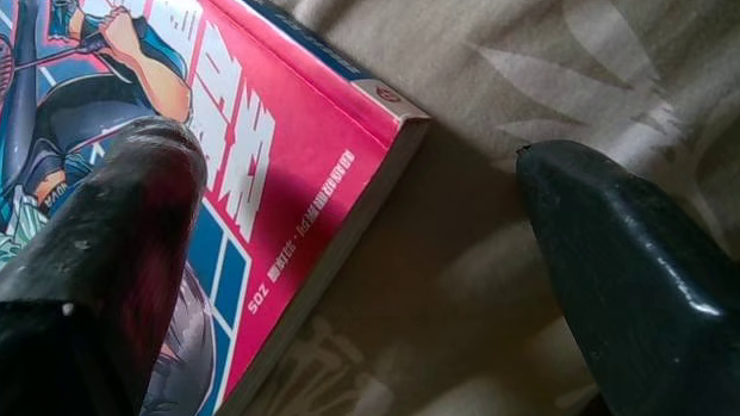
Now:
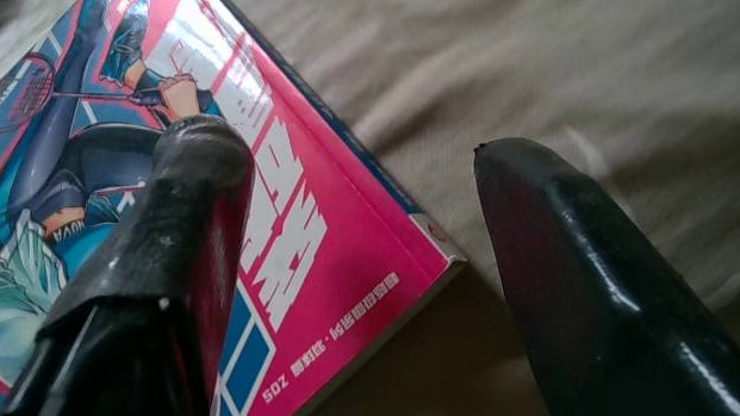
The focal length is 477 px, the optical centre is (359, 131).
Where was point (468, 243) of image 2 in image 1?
[435, 100]
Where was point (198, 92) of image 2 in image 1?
[133, 21]
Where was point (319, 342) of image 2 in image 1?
[289, 243]
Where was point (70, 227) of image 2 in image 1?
[56, 191]
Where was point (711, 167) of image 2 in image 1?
out of view
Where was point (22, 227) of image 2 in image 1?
[18, 202]
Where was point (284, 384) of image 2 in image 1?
[265, 292]
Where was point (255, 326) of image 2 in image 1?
[229, 240]
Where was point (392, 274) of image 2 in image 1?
[346, 152]
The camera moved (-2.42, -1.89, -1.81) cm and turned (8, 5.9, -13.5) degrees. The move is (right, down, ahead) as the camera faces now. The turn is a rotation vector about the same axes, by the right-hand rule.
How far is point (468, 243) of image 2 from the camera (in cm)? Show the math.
Match in image 1: (435, 100)
Lens distortion: small
Without the rotation = (435, 100) rotated by (-8, -5.9, 13.5) degrees = (383, 179)
Parallax in x = 383 - 468 = -85 px
Pixels from centre = 383 - 359 = 24 px
Depth = (focal length * move right - pixels from centre * move ahead) / parallax = (477 * (-2.42) - 24 * (-1.81)) / (-85) = (-1154.34 - (-43.44)) / (-85) = -1110.9 / (-85) = 13.1 cm
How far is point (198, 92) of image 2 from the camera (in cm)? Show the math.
Match in image 1: (133, 21)
Lens distortion: small
Without the rotation = (133, 21) rotated by (-8, -5.9, 13.5) degrees = (104, 29)
Parallax in x = 104 - 198 = -94 px
Pixels from centre = 104 - 359 = -255 px
Depth = (focal length * move right - pixels from centre * move ahead) / parallax = (477 * (-2.42) - (-255) * (-1.81)) / (-94) = (-1154.34 - 461.55) / (-94) = -1615.89 / (-94) = 17.2 cm
